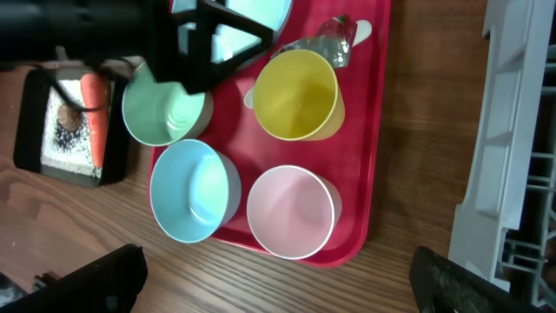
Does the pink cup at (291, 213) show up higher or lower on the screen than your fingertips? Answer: In the frame, the pink cup at (291, 213) appears higher than the fingertips.
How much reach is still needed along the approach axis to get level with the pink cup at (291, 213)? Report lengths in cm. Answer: About 17.5 cm.
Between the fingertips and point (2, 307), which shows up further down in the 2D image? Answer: In the 2D image, point (2, 307) appears further down.
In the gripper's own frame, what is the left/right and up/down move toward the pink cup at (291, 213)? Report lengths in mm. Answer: It's 16 mm to the right and 109 mm down.
